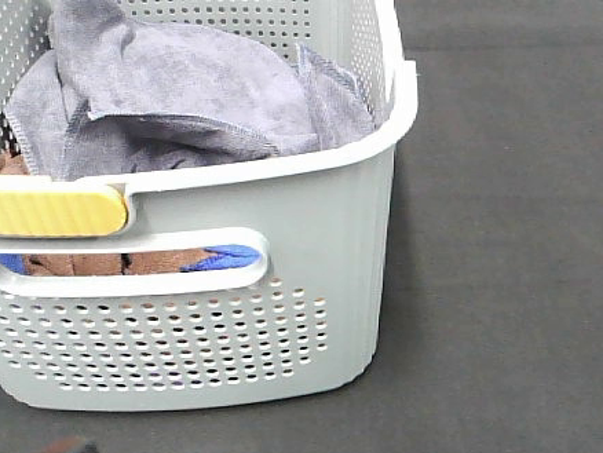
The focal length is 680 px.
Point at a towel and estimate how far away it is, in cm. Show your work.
Location: (167, 90)
Edges: (12, 95), (331, 63)
Apparent size = √((331 - 12)² + (95 - 63)²) = 321 px
Physical size ≈ 22.3 cm
Depth = focal length × physical size / apparent size = 680 × 22.3 / 321 = 47.2 cm
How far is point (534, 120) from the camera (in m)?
0.612
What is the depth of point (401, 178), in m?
0.560
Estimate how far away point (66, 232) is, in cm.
26.7
